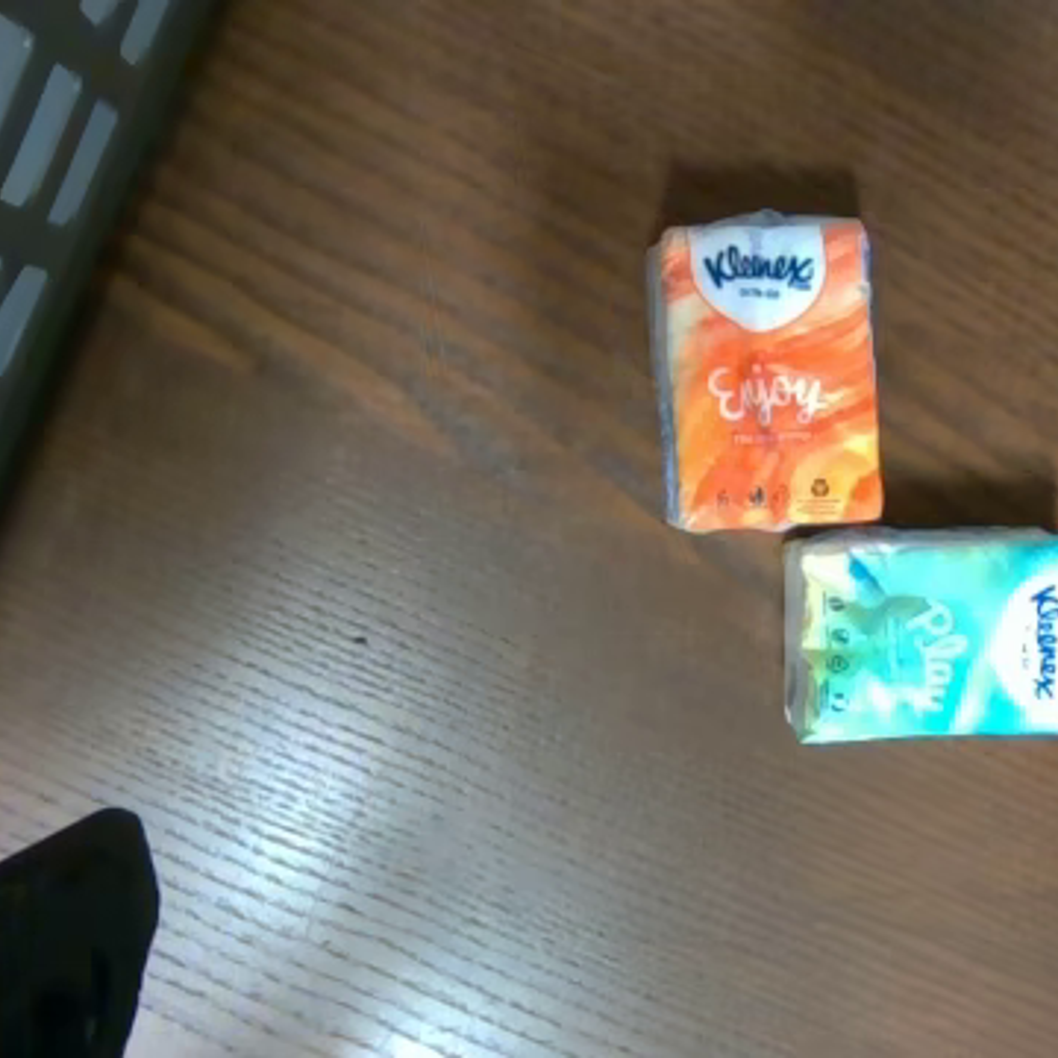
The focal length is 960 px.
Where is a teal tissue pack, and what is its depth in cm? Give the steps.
Position in the image: (936, 636)
Edge pixels: (934, 530), (934, 736)
Size in pixels = 736 - 530 = 206 px
Actual size ~ 5.2 cm
Depth = focal length * actual size / size in pixels = 960 * 5.2 / 206 = 24.2 cm
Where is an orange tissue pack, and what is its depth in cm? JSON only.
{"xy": [765, 371], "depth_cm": 23.1}
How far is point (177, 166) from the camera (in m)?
0.242
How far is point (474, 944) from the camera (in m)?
0.269
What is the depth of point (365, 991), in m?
0.268
